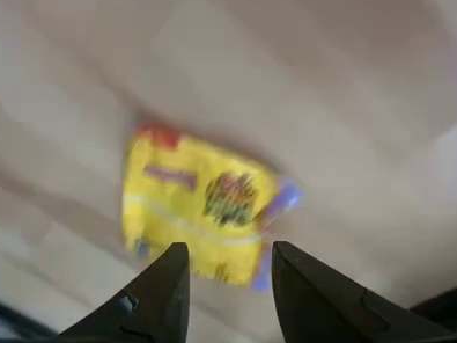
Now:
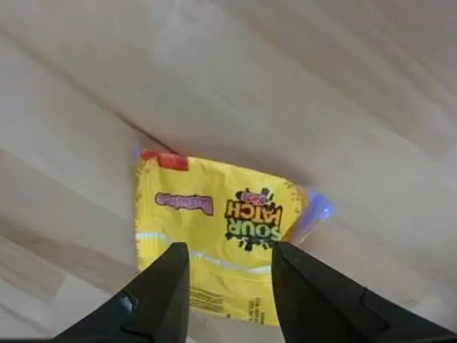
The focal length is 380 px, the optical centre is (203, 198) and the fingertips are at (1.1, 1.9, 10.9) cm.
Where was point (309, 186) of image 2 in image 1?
[282, 175]
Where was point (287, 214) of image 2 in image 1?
[261, 198]
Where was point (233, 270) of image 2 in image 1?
[206, 239]
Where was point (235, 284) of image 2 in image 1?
[207, 250]
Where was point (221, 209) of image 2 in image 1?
[203, 186]
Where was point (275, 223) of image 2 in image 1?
[250, 204]
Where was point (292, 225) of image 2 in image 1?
[263, 207]
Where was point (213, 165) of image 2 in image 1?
[201, 149]
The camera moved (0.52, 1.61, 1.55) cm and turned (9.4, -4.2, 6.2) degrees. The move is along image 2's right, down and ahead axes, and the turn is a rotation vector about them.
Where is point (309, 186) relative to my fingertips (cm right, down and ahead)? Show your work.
Match in image 1: (282, 175)
Lens distortion: small
With the camera's turn undone = (282, 175) rotated by (-9.4, 4.2, -6.2) degrees = (312, 227)
Parallax in y = 227 - 186 = 41 px
Pixels from centre = 227 - 198 = 29 px
Depth = (focal length * move down - pixels from centre * move ahead) / parallax = (380 * 1.61 - 29 * 1.55) / 41 = (611.8 - 44.95) / 41 = 566.85 / 41 = 13.8 cm
Right of the camera = (x - centre x) * depth / focal length = (309 - 203) * 13.8 / 380 = 3.8 cm
Down from the camera = (y - centre y) * depth / focal length = (186 - 198) * 13.8 / 380 = -0.4 cm
From the fingertips = (right, down, depth) - fingertips = (3.8, -0.4, 13.8) - (1.1, 1.9, 10.9) = (2.7, -2.3, 2.9) cm
Would closing now pinch that exact spot? no
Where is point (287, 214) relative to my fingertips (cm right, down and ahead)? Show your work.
Match in image 1: (261, 198)
Lens distortion: small
With the camera's turn undone = (261, 198) rotated by (-9.4, 4.2, -6.2) degrees = (294, 253)
Parallax in y = 253 - 214 = 39 px
Pixels from centre = 253 - 198 = 55 px
Depth = (focal length * move down - pixels from centre * move ahead) / parallax = (380 * 1.61 - 55 * 1.55) / 39 = (611.8 - 85.25) / 39 = 526.55 / 39 = 13.5 cm
Right of the camera = (x - centre x) * depth / focal length = (287 - 203) * 13.5 / 380 = 3.0 cm
Down from the camera = (y - centre y) * depth / focal length = (214 - 198) * 13.5 / 380 = 0.6 cm
From the fingertips = (right, down, depth) - fingertips = (3.0, 0.6, 13.5) - (1.1, 1.9, 10.9) = (1.9, -1.3, 2.6) cm
Would closing now pinch that exact spot? no
